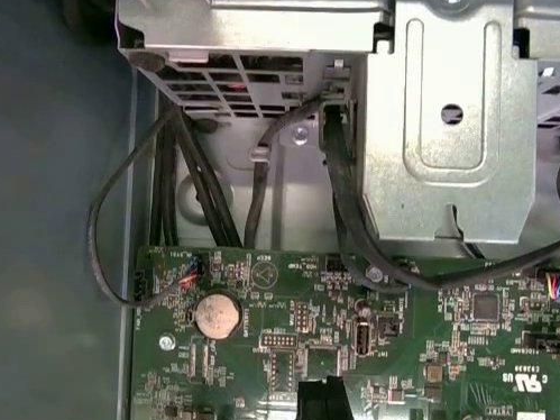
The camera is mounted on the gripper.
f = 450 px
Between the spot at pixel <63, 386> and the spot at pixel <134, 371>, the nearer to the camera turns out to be the spot at pixel <63, 386>.
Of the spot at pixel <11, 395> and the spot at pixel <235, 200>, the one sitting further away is the spot at pixel <235, 200>.
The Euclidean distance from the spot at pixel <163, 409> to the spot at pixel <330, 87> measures six inches.
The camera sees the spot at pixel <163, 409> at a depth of eight inches.
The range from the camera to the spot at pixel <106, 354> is seven inches.
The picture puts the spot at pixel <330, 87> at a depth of six inches.
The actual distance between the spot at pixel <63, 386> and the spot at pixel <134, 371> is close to two inches.
